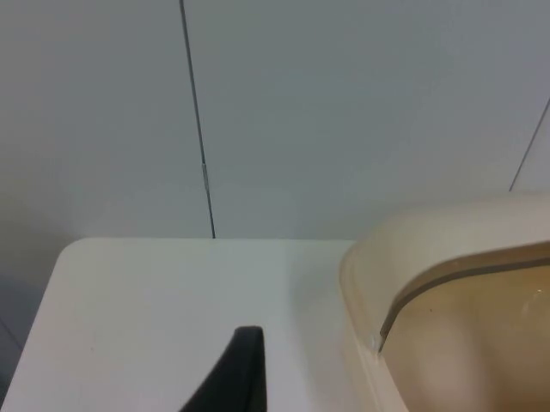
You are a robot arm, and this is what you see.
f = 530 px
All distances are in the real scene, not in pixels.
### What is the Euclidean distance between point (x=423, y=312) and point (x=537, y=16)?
Just about 0.351 meters.

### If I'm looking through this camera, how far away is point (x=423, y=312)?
Estimated at 0.653 meters.

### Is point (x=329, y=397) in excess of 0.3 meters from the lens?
Yep.

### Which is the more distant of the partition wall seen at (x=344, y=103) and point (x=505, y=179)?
The farther one is point (x=505, y=179).

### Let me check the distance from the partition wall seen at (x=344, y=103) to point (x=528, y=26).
It's about 0.198 meters.

